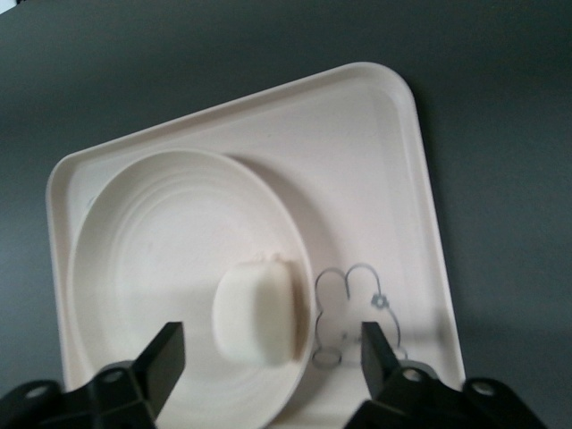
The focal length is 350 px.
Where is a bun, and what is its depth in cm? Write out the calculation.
Pixel: (255, 312)
Edges: (254, 263), (254, 364)
Size in pixels = 364 - 263 = 101 px
Actual size ≈ 6.6 cm
Depth = focal length * actual size / size in pixels = 350 * 6.6 / 101 = 22.9 cm
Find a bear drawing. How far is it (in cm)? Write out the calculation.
Pixel: (354, 308)
Edges: (333, 268), (356, 344)
Size in pixels = sqrt((356 - 333)^2 + (344 - 268)^2) = 79 px
Actual size ≈ 4.8 cm
Depth = focal length * actual size / size in pixels = 350 * 4.8 / 79 = 21.3 cm
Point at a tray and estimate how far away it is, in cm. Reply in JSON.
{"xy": [374, 143], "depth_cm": 21.1}
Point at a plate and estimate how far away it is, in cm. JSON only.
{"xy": [153, 258], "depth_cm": 26.5}
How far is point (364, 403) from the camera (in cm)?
8.9
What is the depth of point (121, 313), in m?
0.274
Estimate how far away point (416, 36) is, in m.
0.208
